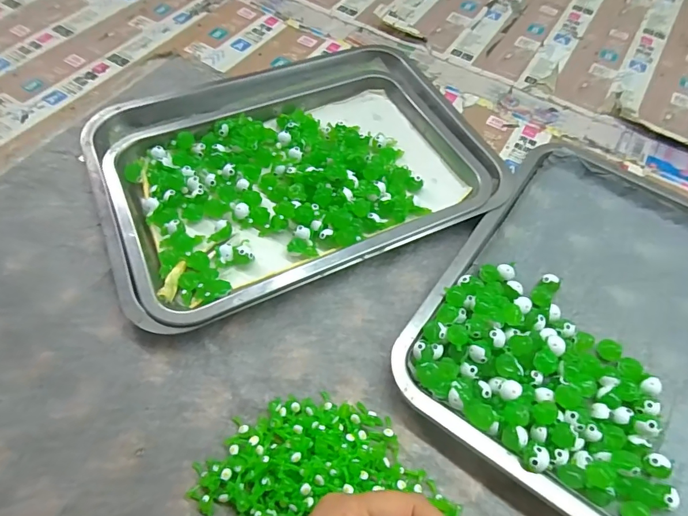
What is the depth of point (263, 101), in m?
0.408
